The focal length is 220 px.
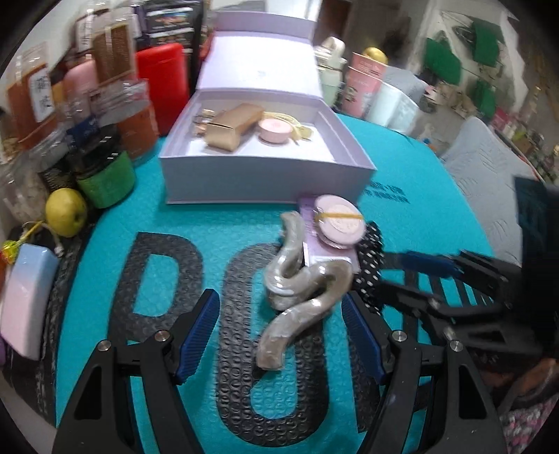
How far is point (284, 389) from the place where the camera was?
124 millimetres

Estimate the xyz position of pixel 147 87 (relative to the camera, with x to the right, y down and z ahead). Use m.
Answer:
(-0.167, -0.190, 0.186)

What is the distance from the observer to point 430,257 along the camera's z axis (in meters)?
0.155

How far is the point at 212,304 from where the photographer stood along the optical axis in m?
0.106

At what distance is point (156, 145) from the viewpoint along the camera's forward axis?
246 mm

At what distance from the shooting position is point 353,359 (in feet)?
0.474

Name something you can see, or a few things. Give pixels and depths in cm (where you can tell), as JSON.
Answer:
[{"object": "yellow fruit", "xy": [66, 211]}, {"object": "green-banded jar", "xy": [104, 175], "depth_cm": 16.1}, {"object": "red canister", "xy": [160, 84], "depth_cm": 21.6}, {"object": "open lilac gift box", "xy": [265, 182], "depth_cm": 20.4}, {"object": "pink jar", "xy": [275, 130], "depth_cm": 28.4}, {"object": "pastel block", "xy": [24, 300]}]

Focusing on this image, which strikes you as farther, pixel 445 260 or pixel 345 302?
pixel 445 260

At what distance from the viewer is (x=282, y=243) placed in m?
0.200

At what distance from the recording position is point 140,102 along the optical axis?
0.604 ft

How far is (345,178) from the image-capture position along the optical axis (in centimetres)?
21.2

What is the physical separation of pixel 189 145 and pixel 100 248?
185 millimetres

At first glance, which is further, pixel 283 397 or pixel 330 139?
pixel 330 139

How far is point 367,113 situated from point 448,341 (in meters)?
0.547

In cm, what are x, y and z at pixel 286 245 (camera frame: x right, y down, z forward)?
(0.6, 0.7, 15.9)

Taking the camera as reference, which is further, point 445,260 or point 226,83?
point 226,83

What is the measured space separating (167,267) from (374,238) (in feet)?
0.629

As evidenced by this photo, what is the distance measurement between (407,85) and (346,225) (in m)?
0.693
